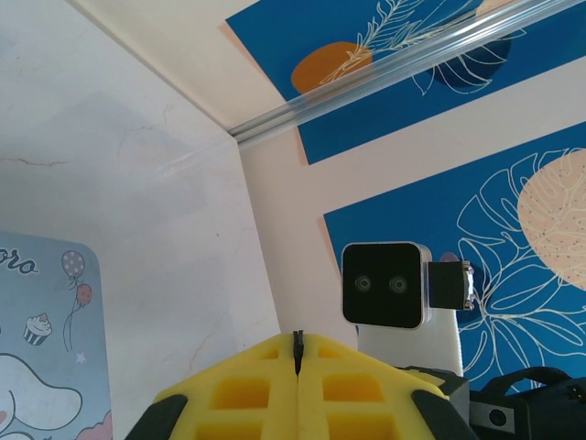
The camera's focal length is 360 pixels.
What's the distance from my viewpoint to the spot at pixel (482,87), in cm? 66.5 centimetres
Determine whether the spot at pixel (153,318) is positioned at a distance of less than 20 centimetres from the camera. True or false? false
closer one? the spot at pixel (486,291) / the spot at pixel (318,251) the spot at pixel (486,291)
Roughly how far is the spot at pixel (482,87) from the spot at pixel (353,115) in the actual scene, in cm? 24.2 centimetres
What distance is there between the spot at pixel (153,318) and the spot at pixel (318,251), in cm? 39.2 centimetres
From the camera's point of view, which is nearer: the spot at pixel (543,312) or the spot at pixel (353,115)? the spot at pixel (543,312)
What's the depth of the spot at pixel (99,202) in this frame, in cm? 35.4 centimetres
I want to know how far the spot at pixel (486,291) is from the spot at pixel (543,312). [cm] 8.3 centimetres
